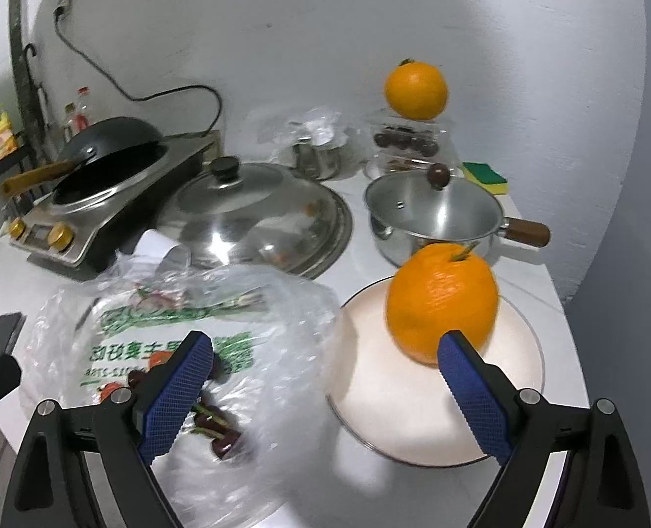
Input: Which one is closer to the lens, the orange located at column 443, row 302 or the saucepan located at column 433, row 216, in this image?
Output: the orange
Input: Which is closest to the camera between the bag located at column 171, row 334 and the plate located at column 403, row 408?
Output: the plate
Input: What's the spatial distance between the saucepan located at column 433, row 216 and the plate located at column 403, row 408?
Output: roughly 23.9 cm
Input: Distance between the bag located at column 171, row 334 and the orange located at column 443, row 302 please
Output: roughly 25.9 cm
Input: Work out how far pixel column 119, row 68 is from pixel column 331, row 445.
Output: roughly 92.4 cm
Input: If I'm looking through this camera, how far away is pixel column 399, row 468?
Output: roughly 17.8 cm
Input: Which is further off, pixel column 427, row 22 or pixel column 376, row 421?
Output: pixel column 427, row 22
